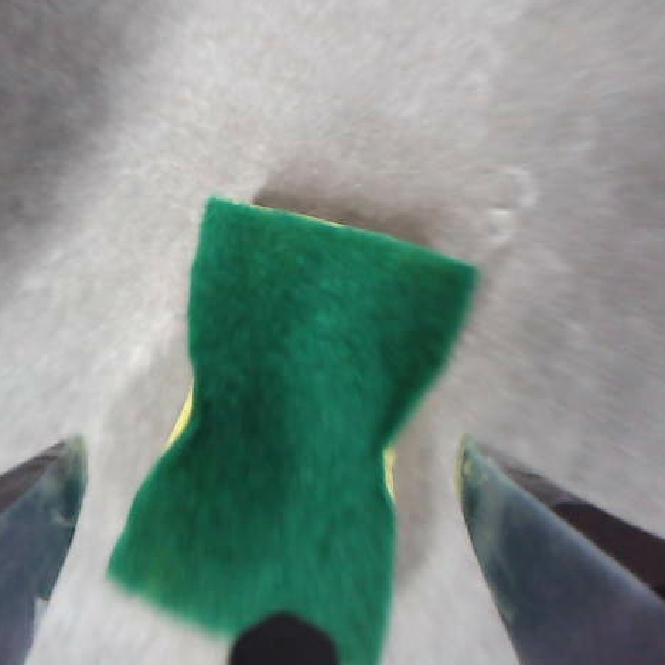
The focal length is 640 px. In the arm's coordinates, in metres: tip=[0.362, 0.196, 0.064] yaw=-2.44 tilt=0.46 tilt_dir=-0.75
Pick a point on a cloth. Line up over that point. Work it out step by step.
Cloth: at (299, 430)
Where the gripper would land: (275, 445)
Offset right in the picture ~ 0.006 m
Offset up in the picture ~ 0.004 m
Picture right, in the arm's axes = (cos(yaw), sin(yaw)) = (cos(-2.44), sin(-2.44)) = (-0.764, -0.645)
Picture up, in the arm's axes = (-sin(yaw), cos(yaw)) = (0.645, -0.764)
Move = offset right * picture right + offset up * picture up = 0.006 * (-0.764, -0.645) + 0.004 * (0.645, -0.764) = (-0.002, -0.007) m
Goal = tip + move = (0.362, 0.196) + (-0.002, -0.007) = (0.360, 0.189) m
Length of the move = sqrt((-0.002)**2 + (-0.007)**2) = 0.007 m
Already lined up (within 0.02 m)? 0.007 < 0.02, so yes
